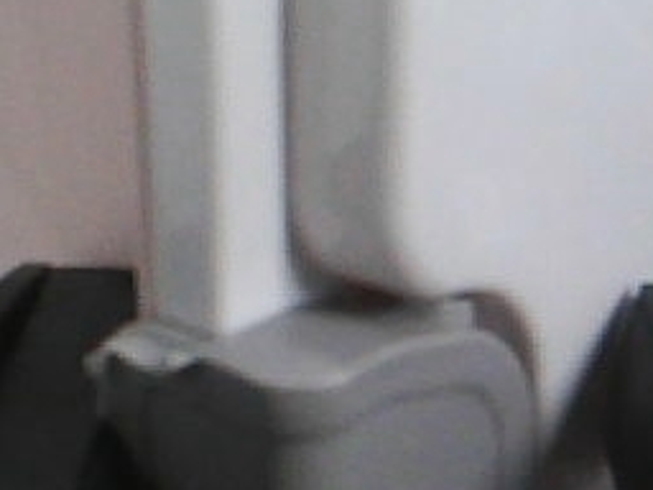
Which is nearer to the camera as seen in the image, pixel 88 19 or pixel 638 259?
pixel 88 19

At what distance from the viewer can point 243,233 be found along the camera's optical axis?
0.296 feet

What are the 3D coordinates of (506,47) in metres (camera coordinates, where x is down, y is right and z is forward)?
(-0.015, 0.014, 0.094)

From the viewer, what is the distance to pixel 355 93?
3.43 inches

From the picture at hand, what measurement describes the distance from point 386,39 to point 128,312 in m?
0.030

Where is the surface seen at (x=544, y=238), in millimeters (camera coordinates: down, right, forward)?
(-1, 18, 104)

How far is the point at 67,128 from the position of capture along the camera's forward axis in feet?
0.322

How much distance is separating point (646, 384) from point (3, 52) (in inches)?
2.32

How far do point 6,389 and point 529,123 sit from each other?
44mm

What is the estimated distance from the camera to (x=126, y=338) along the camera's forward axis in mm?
94

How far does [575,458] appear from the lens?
11.6 centimetres

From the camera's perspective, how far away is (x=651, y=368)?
0.105 m

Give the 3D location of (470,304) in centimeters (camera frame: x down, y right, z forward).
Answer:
(0.5, 1.1, 9.8)

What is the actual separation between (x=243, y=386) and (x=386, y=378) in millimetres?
10

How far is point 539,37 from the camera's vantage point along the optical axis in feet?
0.319

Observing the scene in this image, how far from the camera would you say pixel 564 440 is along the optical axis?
11.4 cm

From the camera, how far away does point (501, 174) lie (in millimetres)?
97

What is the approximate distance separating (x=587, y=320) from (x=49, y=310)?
4.6 cm
